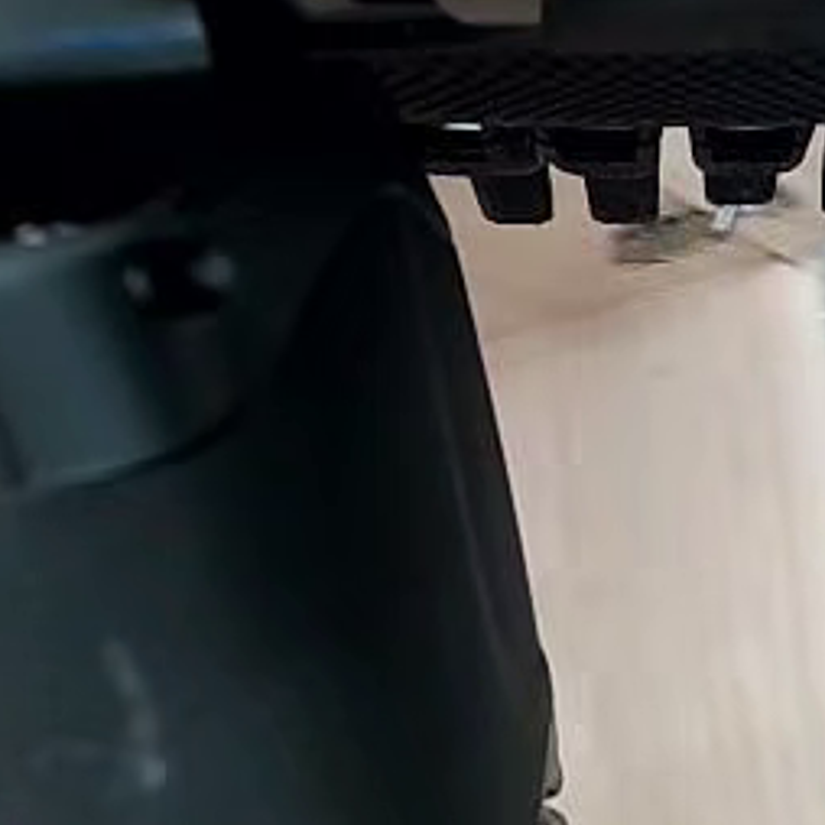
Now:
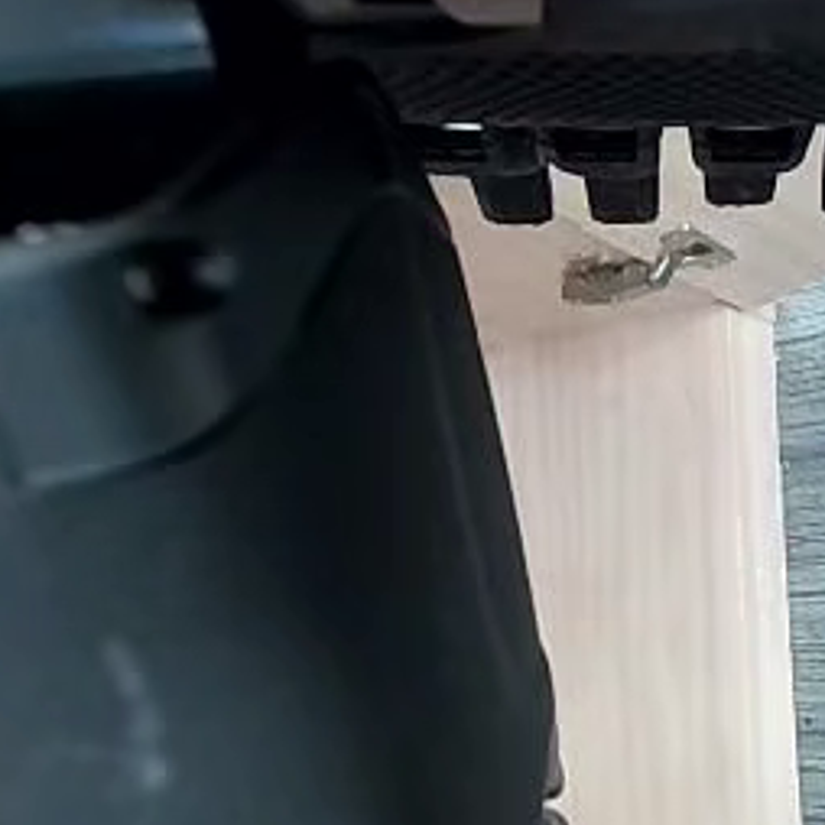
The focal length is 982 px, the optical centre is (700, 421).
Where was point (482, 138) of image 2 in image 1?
on the gripper
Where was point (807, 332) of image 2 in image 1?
out of view
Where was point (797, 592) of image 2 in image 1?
out of view
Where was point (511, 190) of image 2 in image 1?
on the gripper
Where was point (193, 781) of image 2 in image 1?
on the gripper
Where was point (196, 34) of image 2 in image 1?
on the gripper
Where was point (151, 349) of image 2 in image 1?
on the gripper
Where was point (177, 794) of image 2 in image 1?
on the gripper
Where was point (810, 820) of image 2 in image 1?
out of view
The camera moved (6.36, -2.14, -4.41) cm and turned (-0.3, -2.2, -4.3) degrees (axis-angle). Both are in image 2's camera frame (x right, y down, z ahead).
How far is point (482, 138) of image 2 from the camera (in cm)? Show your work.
In image 1: it moves with the camera, so can't triangulate
Depth by eye ≈ 9.9 cm
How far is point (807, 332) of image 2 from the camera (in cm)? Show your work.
In image 1: out of view, so can't triangulate
Depth by eye ≈ 70.0 cm
